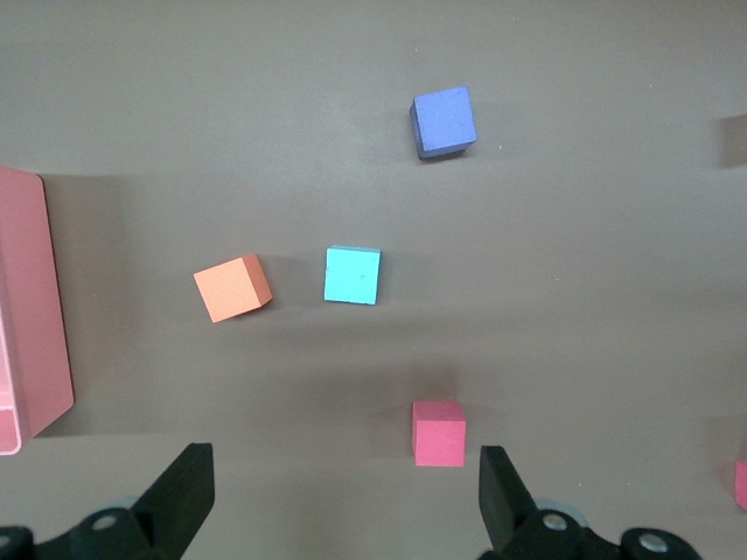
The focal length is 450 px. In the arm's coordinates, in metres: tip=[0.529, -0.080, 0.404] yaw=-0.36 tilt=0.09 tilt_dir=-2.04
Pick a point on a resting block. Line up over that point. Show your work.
Resting block: pixel (235, 288)
Spot straight below the gripper: (370, 286)
Error right in the image ≈ -0.152 m
Error up in the image ≈ 0.001 m
Image right, in the arm's axes = (cos(yaw), sin(yaw)) = (cos(-0.36), sin(-0.36)) = (0.936, -0.352)
Image up, in the arm's axes = (-sin(yaw), cos(yaw)) = (0.352, 0.936)
Move = error right × image right + error up × image up = -0.152 × (0.936, -0.352) + 0.001 × (0.352, 0.936) = (-0.142, 0.054) m
Target = tip + move = (0.529, -0.080) + (-0.142, 0.054) = (0.387, -0.026) m
Length of the move = √((-0.142)² + 0.054²) = 0.152 m
Lined up before moving (within 0.02 m)? 0.152 ≥ 0.02, so no
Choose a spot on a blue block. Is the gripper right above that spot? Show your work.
Blue block: pixel (445, 131)
Spot straight below the gripper: (370, 286)
Error right in the image ≈ 0.082 m
Error up in the image ≈ 0.168 m
Image right, in the arm's axes = (cos(yaw), sin(yaw)) = (cos(-0.36), sin(-0.36)) = (0.936, -0.352)
Image up, in the arm's axes = (-sin(yaw), cos(yaw)) = (0.352, 0.936)
Move = error right × image right + error up × image up = 0.082 × (0.936, -0.352) + 0.168 × (0.352, 0.936) = (0.136, 0.128) m
Target = tip + move = (0.529, -0.080) + (0.136, 0.128) = (0.665, 0.048) m
Length of the move = √(0.136² + 0.128²) = 0.187 m
Lined up (within 0.02 m)? 0.187 ≥ 0.02, so no
